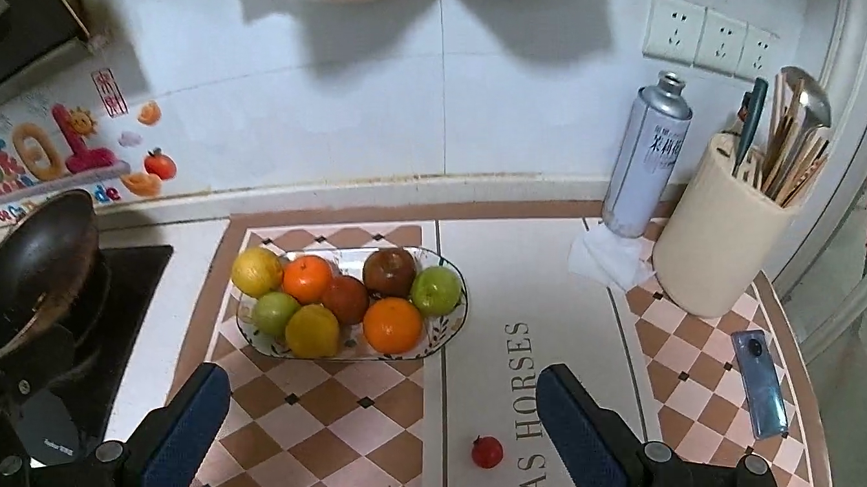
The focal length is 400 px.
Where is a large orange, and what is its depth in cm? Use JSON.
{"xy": [392, 325], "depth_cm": 40.5}
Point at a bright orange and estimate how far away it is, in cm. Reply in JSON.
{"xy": [306, 276], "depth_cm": 46.3}
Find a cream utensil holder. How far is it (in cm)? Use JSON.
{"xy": [723, 229], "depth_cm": 32.8}
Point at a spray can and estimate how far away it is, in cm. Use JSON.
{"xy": [659, 121], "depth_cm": 37.5}
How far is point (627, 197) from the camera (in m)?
0.475
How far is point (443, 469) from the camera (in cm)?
35.2
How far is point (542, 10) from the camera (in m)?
0.368
